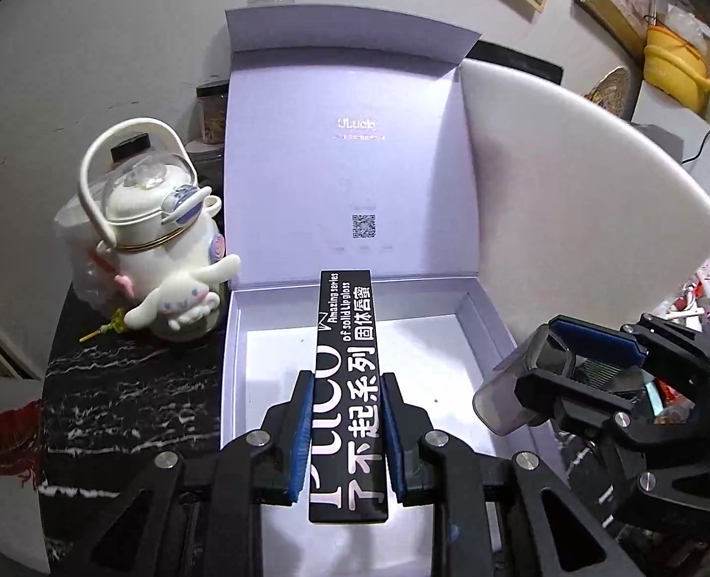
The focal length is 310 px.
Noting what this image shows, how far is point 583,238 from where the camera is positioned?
0.20m

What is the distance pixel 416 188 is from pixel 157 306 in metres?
0.23

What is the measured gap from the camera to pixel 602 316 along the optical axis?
0.22 metres

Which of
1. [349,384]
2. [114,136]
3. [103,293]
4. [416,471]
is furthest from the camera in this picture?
[103,293]

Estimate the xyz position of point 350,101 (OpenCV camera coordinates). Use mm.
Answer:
(-2, -162, 227)

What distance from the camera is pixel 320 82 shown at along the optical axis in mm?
220

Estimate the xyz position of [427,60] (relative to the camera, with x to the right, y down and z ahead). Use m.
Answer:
(0.074, -0.227, 0.234)

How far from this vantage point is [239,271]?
229mm

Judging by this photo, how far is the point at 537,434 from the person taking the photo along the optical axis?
0.596ft

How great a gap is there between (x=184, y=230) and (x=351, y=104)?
0.17 metres

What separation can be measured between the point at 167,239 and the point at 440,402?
248 millimetres

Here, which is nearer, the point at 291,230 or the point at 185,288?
the point at 185,288

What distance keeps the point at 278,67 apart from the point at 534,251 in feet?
0.91

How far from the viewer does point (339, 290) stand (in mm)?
144

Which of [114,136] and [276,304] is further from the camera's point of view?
[276,304]

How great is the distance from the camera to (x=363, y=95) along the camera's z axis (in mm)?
228

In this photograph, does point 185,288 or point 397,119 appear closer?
point 185,288

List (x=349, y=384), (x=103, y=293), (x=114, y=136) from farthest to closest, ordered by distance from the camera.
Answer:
(x=103, y=293) → (x=114, y=136) → (x=349, y=384)

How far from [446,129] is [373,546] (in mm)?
346

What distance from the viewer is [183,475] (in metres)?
0.06

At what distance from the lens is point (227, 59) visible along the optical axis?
291mm

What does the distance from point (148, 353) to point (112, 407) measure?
0.07 m

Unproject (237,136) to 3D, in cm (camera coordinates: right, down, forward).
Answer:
(-9.4, -12.6, 21.4)
